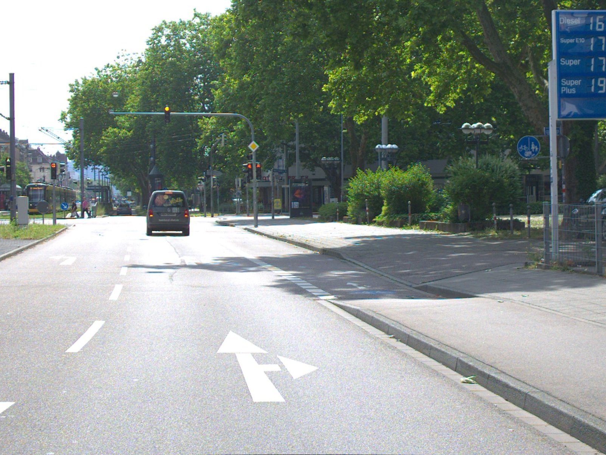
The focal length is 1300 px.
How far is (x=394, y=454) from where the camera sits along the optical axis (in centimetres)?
774

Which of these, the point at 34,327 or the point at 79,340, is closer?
the point at 79,340

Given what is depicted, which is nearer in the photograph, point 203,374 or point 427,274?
point 203,374

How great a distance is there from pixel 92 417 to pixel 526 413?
3.07 meters

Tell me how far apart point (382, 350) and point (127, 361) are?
264cm

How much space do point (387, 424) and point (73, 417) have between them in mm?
2124

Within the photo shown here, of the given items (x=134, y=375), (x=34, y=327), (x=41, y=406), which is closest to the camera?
(x=41, y=406)

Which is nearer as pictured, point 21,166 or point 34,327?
point 34,327

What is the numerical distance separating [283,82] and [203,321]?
61191 millimetres

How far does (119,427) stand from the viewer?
8.58 metres

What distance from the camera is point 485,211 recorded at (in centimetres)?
4268

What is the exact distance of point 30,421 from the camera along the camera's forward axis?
867 cm

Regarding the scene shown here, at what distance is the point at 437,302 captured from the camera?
55.4 ft

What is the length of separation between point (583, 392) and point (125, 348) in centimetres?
509

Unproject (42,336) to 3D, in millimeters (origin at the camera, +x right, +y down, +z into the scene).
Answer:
(-2750, 1142, 13690)

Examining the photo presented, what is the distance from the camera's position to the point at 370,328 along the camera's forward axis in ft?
48.7

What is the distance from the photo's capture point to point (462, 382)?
35.1 ft

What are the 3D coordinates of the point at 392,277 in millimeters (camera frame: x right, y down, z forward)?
(1644, 907, 23692)

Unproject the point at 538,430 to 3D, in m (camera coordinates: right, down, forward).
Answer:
(1.55, 1.33, 8.54)

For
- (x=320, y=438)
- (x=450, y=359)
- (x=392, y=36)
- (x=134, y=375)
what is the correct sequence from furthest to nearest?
(x=392, y=36) → (x=450, y=359) → (x=134, y=375) → (x=320, y=438)

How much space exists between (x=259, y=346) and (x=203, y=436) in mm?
4857

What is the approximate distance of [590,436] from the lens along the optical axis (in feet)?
26.7

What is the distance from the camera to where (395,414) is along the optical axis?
9.10m
